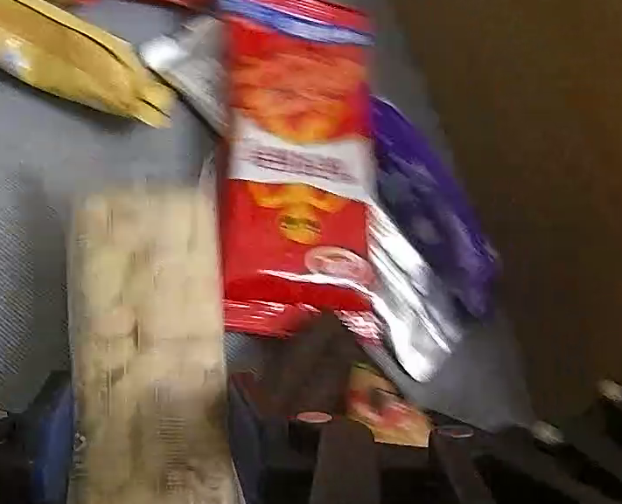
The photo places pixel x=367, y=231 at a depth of 229 mm.
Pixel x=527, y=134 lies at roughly 276 mm from the camera.
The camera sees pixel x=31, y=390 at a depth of 176 mm.
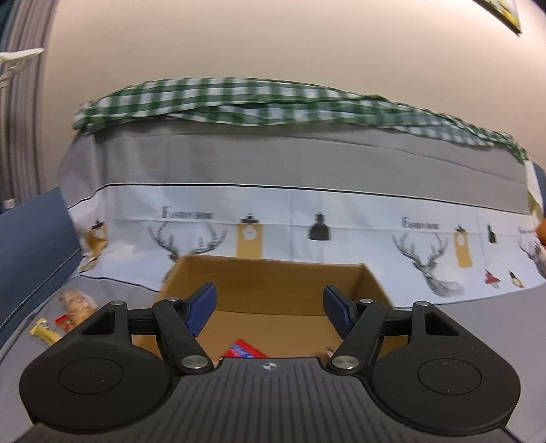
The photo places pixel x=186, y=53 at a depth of 629 mm.
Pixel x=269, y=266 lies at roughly 365 mm from the camera.
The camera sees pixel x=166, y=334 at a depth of 68 mm.
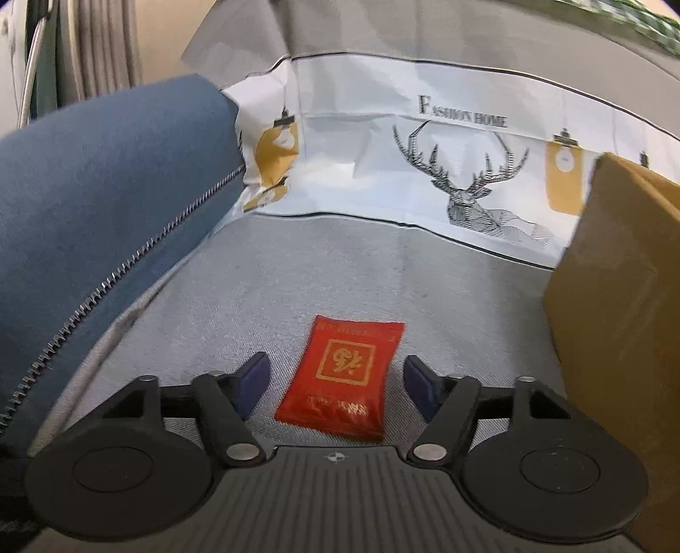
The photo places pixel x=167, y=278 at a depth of 248 mm.
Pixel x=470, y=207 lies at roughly 330 mm from the camera.
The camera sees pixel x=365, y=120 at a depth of 372 mm.
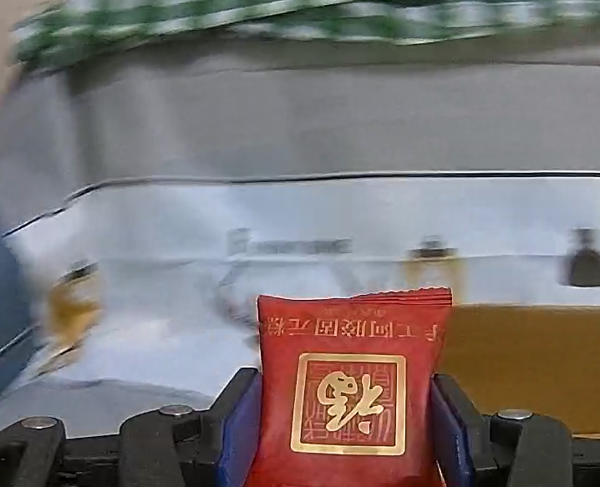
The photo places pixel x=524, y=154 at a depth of 638 mm.
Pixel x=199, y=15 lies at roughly 676 mm from the camera.
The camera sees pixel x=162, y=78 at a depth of 700 mm.
